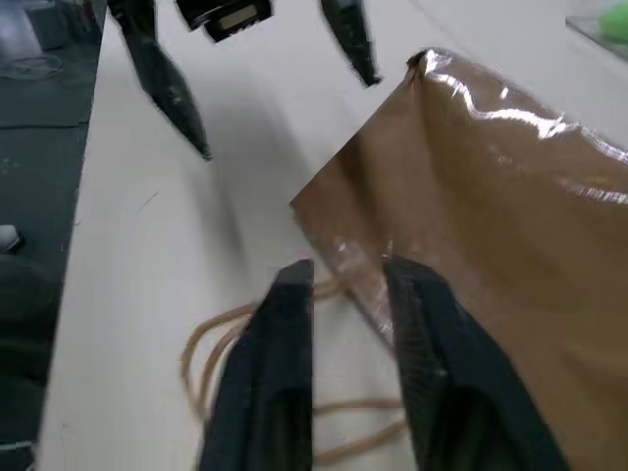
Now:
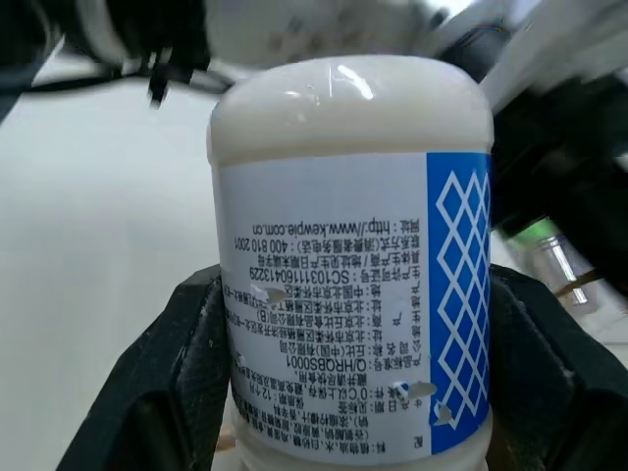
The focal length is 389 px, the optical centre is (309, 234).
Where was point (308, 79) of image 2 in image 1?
out of view
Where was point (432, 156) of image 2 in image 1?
out of view
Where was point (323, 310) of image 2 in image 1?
out of view
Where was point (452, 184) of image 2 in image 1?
out of view
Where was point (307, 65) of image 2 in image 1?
out of view
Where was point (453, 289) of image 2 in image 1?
out of view
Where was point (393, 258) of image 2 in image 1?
out of view
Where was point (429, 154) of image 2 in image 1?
out of view
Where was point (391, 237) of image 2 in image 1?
out of view
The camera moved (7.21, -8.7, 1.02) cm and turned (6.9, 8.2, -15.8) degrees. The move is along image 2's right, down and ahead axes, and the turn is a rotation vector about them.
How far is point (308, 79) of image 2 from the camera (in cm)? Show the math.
Same point in image 1: out of view, so can't triangulate
Depth ~ 6.2 cm
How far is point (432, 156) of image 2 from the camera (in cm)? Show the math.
Same point in image 1: out of view, so can't triangulate
Depth ~ 6.1 cm
